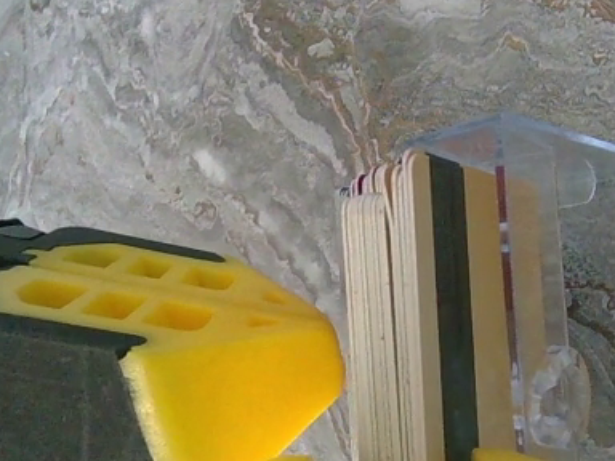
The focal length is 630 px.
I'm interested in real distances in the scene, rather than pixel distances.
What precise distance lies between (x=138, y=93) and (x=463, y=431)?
355 mm

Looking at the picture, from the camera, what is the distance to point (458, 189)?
91mm

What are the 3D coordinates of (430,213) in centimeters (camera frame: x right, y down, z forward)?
(1.8, -0.2, 8.9)

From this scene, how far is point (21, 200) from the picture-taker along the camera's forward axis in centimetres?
55.0

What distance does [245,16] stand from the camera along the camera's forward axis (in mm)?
320

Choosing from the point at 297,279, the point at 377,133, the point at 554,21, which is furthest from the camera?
the point at 297,279

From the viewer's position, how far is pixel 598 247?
0.18 metres

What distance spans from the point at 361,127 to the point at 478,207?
0.17 m

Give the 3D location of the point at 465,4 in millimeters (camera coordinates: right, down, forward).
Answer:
(57, -82, 221)

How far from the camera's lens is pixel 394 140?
24.6 cm

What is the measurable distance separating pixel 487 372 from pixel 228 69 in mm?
269

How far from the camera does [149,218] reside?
389 millimetres

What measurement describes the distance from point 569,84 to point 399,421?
5.67 inches

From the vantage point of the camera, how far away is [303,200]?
286 millimetres

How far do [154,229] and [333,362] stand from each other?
0.28 m

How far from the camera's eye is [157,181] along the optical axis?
383mm

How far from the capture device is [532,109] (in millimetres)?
201

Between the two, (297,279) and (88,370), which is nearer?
(88,370)

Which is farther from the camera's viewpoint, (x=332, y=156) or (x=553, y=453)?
(x=332, y=156)

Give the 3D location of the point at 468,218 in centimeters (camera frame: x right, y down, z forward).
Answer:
(2.4, -0.2, 9.1)

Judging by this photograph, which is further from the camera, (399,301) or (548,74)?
(548,74)

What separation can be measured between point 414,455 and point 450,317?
2.1cm

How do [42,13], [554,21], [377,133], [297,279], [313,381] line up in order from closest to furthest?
[313,381], [554,21], [377,133], [297,279], [42,13]
